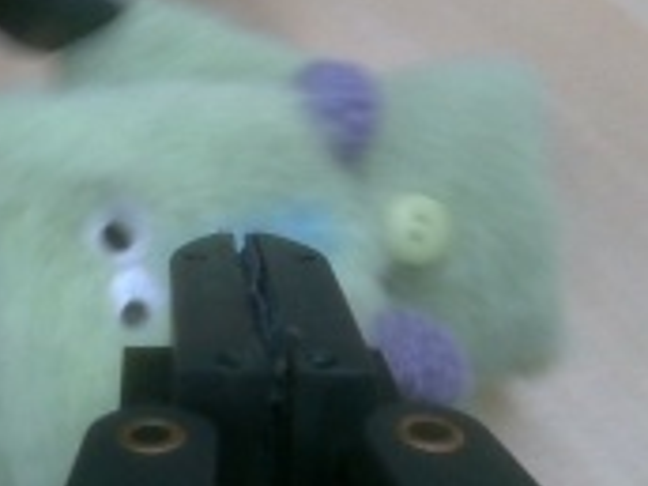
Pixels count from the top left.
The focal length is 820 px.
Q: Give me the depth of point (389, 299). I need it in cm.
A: about 10.6 cm
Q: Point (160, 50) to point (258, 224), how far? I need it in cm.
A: about 4.6 cm
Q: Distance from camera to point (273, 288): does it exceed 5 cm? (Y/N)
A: Y
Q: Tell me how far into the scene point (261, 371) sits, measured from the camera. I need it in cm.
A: about 7.6 cm
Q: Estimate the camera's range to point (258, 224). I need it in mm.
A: about 98 mm
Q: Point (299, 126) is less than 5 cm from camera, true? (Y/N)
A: N
